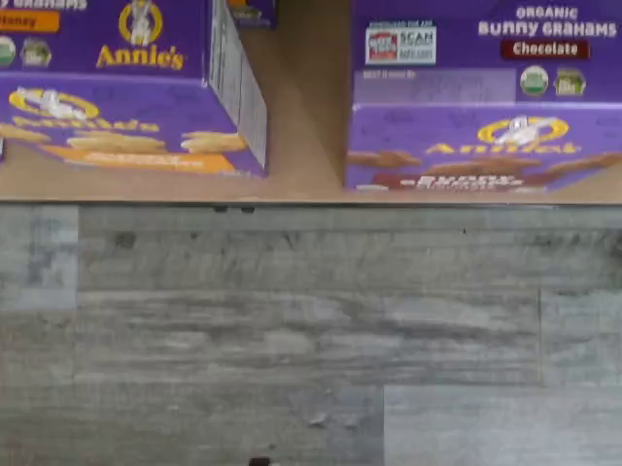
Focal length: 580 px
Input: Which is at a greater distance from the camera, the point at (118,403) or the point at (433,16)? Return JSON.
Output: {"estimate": "point at (118,403)"}
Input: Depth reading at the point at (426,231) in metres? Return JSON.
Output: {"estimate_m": 0.475}
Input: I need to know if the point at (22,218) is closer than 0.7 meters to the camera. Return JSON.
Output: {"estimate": true}
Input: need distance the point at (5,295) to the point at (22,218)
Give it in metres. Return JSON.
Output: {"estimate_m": 0.064}
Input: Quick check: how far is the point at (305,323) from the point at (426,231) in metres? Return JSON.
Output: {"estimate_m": 0.123}
